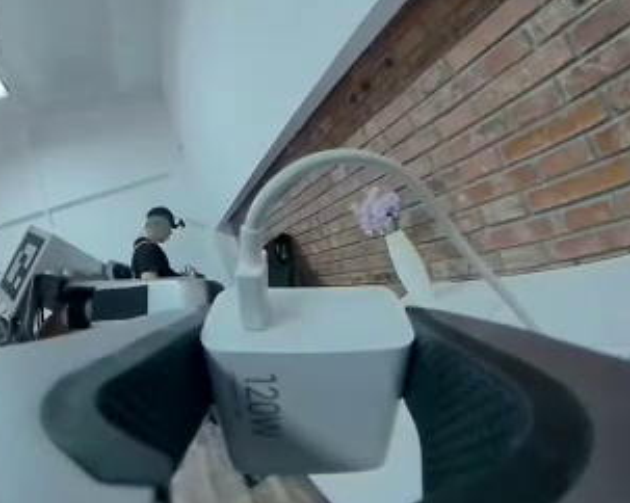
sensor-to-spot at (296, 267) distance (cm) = 192.6
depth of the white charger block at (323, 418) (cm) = 9.6
